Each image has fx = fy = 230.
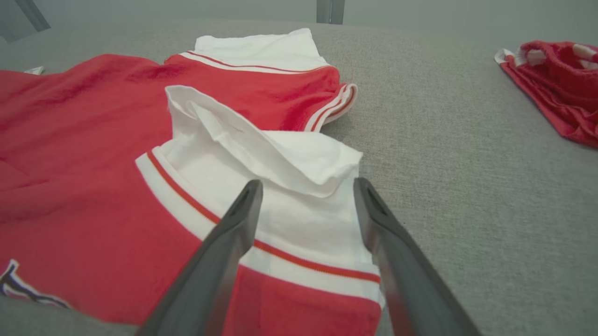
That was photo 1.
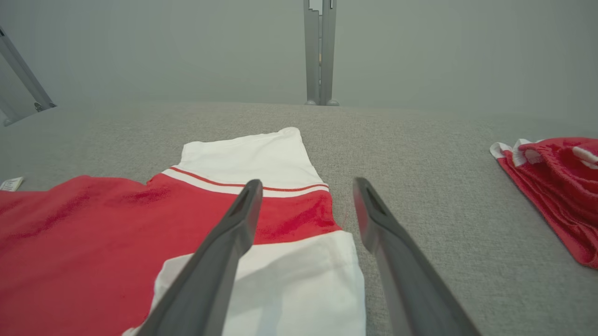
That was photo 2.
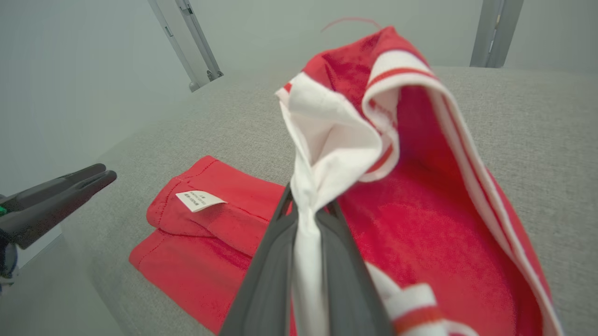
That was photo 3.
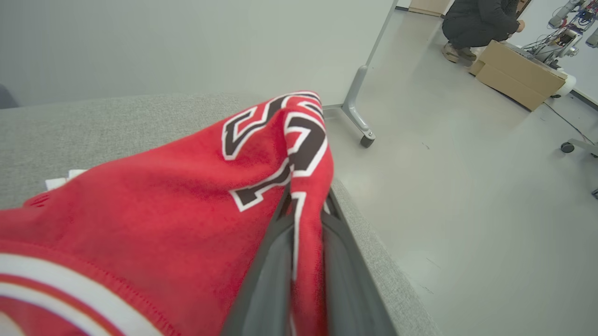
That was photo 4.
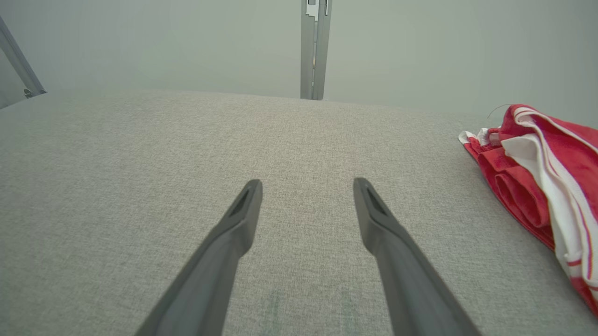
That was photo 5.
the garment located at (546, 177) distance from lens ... 18.0 cm.
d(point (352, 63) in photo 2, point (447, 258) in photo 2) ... 56.8 cm.
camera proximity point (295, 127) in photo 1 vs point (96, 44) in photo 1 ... Point (295, 127) in photo 1.
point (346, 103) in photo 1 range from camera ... 16.1 cm.
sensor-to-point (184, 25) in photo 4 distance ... 48.5 cm.
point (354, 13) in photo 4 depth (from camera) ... 67.1 cm.
